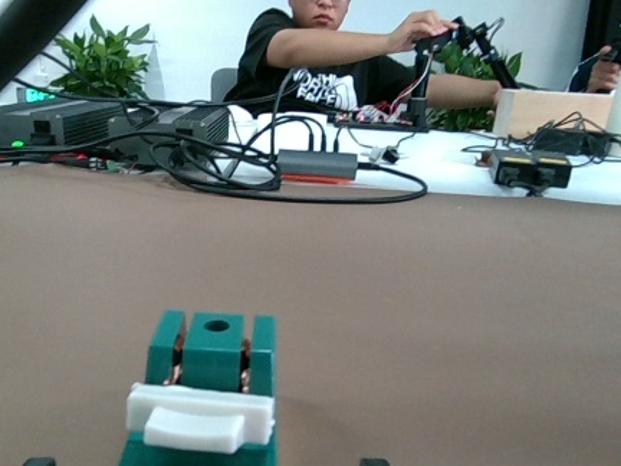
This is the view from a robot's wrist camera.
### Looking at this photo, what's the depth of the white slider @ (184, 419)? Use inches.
5.5 inches.

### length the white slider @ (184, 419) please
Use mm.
38 millimeters.

